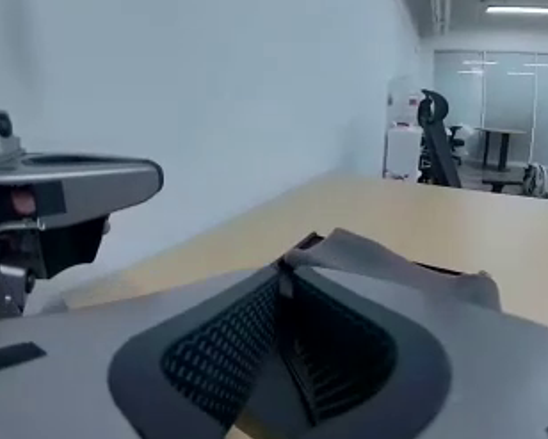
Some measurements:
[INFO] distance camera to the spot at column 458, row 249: 18.6 inches
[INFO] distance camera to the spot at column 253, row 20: 22.2 inches
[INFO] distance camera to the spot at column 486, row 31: 100.1 inches
